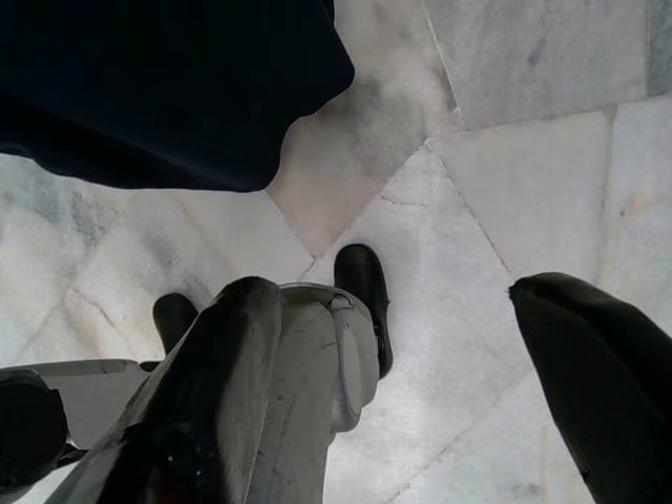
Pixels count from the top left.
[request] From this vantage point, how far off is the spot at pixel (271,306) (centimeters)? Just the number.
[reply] 9.2
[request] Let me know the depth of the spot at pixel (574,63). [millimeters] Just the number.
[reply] 555
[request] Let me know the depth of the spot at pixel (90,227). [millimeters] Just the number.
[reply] 687
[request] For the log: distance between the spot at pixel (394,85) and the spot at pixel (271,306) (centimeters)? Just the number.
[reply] 56.0
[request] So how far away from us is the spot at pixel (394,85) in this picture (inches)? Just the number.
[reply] 23.3
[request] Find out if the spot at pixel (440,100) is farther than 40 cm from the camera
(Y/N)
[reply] Y.
